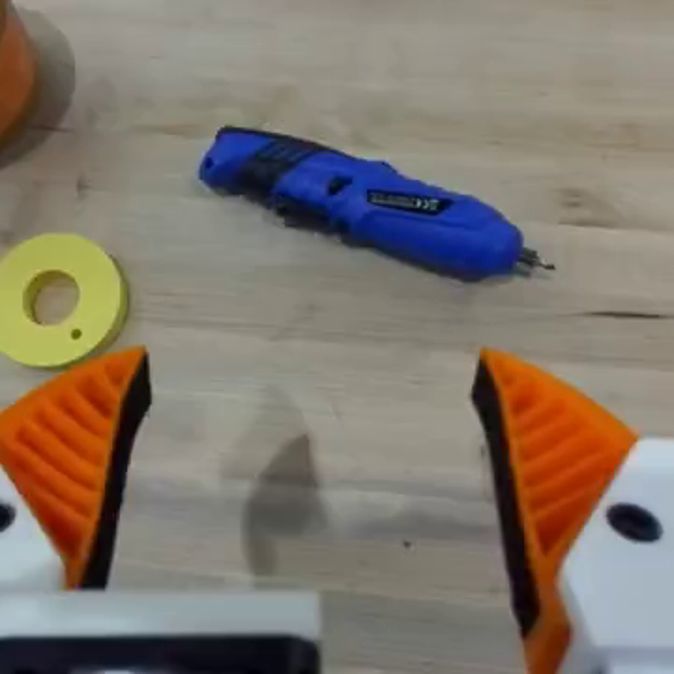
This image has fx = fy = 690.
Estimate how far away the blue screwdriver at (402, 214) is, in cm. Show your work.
Real span ≈ 23.1 cm
Opposite edges: (210, 149), (551, 265)
Apparent span = √((551 - 210)² + (265 - 149)²) = 360 px
Distance = focal length × real span / apparent span = 690 × 23.1 / 360 = 44.3 cm
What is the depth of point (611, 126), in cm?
46.5
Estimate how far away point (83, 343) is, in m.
0.42
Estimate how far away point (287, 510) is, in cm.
40.9
